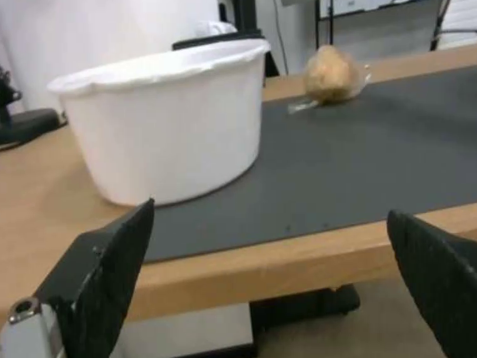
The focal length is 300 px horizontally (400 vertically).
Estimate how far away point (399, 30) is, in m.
2.950
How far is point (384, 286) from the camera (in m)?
1.342
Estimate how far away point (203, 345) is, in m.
1.144
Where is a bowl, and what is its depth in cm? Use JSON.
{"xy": [165, 124], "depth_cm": 24.8}
